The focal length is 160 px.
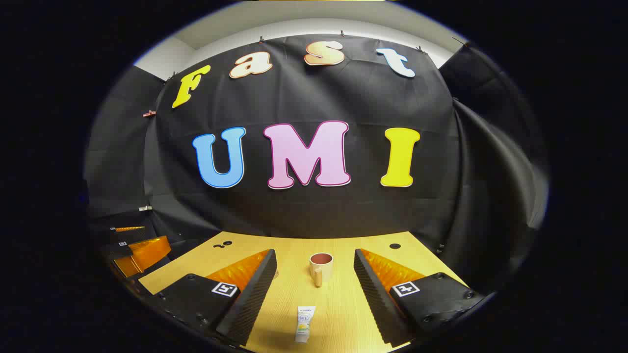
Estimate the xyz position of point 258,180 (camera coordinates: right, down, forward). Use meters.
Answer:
(-0.252, 0.000, 0.682)

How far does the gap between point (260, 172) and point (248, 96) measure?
41.9cm

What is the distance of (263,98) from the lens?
58.8 centimetres

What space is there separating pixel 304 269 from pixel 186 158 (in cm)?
84.6

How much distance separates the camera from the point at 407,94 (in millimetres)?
544

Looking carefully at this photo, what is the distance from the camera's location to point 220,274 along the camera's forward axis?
0.269 feet

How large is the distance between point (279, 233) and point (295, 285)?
0.406 meters

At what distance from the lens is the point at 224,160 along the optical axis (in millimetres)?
650

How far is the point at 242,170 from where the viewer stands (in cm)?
66.2

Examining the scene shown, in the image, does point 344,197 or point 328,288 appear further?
point 344,197

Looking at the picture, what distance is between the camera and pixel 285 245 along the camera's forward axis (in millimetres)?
705

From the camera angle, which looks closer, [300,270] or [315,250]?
[300,270]

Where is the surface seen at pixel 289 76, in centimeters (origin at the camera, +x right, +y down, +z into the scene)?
(-11.3, -54.1, 56.2)

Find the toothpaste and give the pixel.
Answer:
(305, 323)

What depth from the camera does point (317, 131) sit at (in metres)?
0.619

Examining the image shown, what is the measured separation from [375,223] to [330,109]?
0.633 m

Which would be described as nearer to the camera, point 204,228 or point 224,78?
point 224,78

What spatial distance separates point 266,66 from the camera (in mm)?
556

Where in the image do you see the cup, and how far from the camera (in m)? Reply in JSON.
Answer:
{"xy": [321, 267], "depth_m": 0.398}
